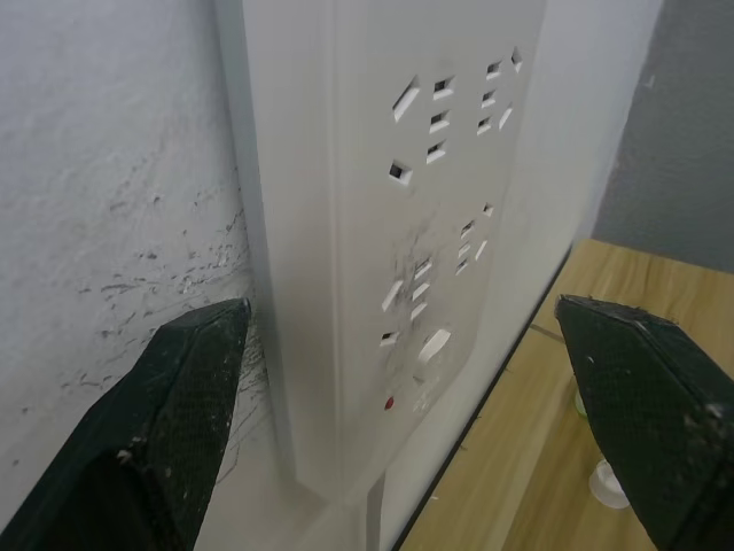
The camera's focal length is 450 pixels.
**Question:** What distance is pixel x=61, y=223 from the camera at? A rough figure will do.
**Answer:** Along the camera's viewing axis, pixel x=61, y=223 is 7 cm out.

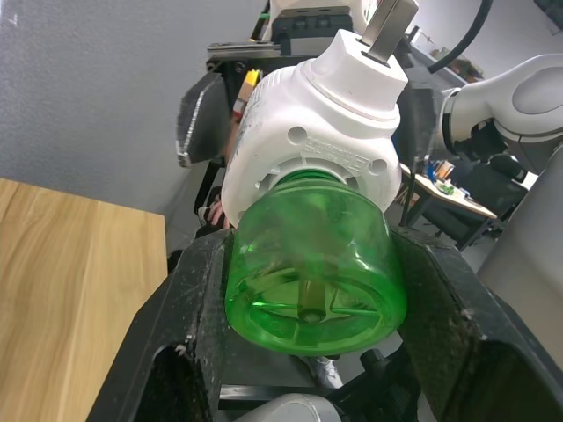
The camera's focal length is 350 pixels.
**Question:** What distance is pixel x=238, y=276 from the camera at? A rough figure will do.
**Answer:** Along the camera's viewing axis, pixel x=238, y=276 is 8 cm out.

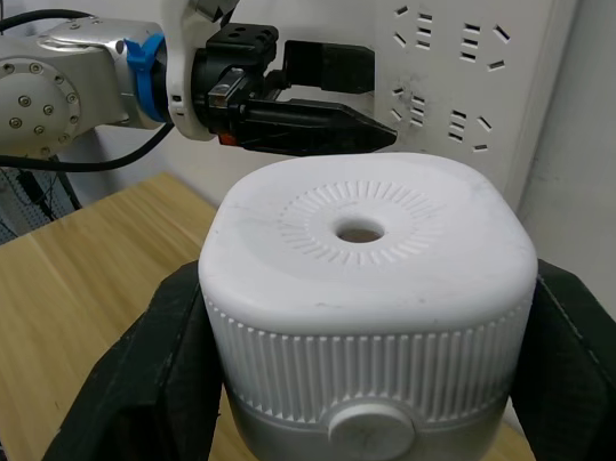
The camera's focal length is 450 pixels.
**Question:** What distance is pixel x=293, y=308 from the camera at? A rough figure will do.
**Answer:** Along the camera's viewing axis, pixel x=293, y=308 is 6 cm out.

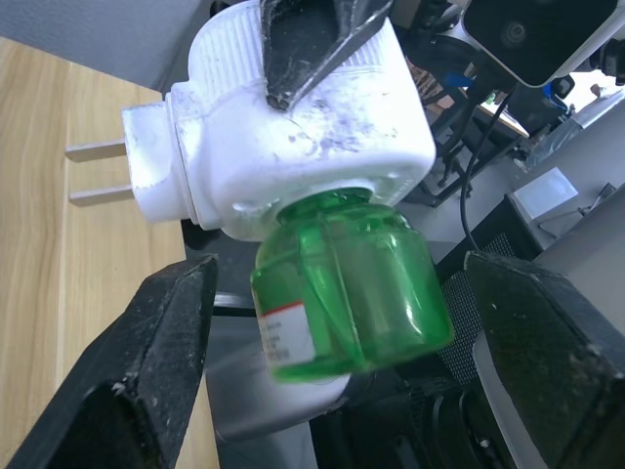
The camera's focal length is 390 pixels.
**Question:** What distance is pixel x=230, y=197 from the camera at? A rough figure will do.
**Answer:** Along the camera's viewing axis, pixel x=230, y=197 is 9 cm out.

